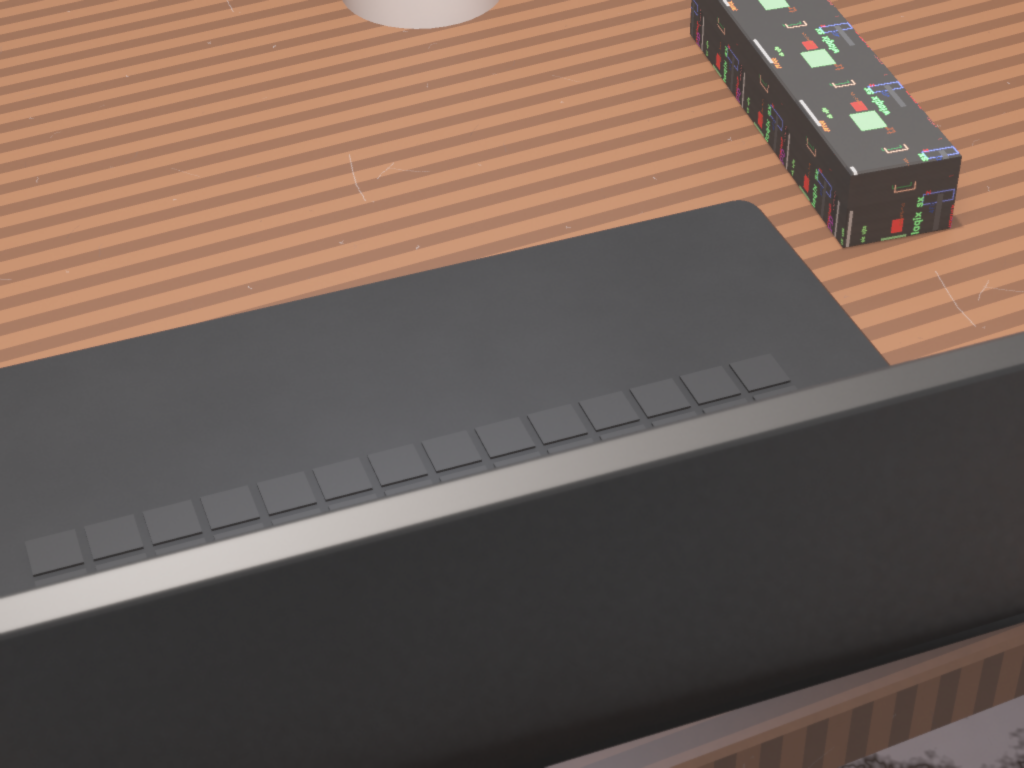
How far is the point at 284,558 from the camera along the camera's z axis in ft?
1.122

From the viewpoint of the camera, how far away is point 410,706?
0.453 meters

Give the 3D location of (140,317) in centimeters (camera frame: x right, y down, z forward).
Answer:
(-14.0, -2.5, 72.2)

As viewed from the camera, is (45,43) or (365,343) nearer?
(365,343)

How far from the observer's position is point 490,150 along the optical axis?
0.808m

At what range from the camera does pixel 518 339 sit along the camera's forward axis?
689mm

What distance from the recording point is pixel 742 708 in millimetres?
570

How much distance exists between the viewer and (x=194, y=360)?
68.3 cm

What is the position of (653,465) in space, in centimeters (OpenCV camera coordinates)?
(2.7, 1.5, 36.1)

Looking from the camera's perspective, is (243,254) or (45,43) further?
(45,43)

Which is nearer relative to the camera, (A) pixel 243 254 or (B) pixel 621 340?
(B) pixel 621 340

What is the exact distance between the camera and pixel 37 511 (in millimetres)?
624

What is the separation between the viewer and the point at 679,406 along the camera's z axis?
2.157 ft

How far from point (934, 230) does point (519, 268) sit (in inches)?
6.61

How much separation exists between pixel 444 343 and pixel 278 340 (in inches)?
2.36

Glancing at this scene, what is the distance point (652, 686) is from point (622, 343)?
197mm

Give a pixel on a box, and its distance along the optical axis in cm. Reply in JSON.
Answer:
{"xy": [832, 116], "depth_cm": 75.8}

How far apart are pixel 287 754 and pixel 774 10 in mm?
475
